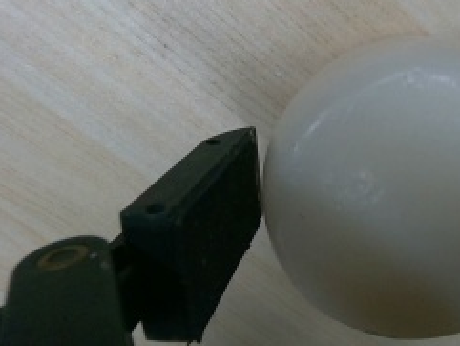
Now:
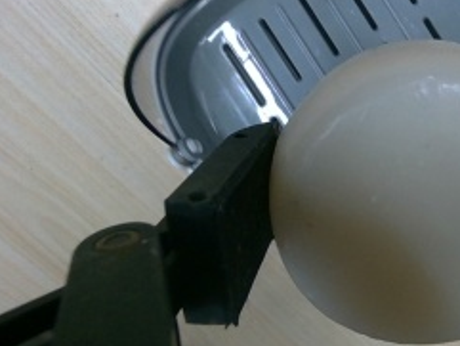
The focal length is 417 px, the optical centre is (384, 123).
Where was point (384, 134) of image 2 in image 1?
moved
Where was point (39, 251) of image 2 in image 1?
out of view
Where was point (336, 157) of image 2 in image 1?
moved
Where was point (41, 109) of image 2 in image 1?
out of view
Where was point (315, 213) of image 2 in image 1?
moved
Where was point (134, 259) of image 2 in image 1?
on the gripper
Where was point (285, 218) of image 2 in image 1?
on the gripper
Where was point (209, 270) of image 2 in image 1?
on the gripper
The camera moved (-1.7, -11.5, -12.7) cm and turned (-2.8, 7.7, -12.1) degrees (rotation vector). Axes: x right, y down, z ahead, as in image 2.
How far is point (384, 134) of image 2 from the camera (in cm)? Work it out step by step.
In image 1: it moved, so can't triangulate
Depth by eye ≈ 7.4 cm
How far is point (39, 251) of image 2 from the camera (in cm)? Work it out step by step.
In image 1: out of view, so can't triangulate
Depth by eye ≈ 20.2 cm
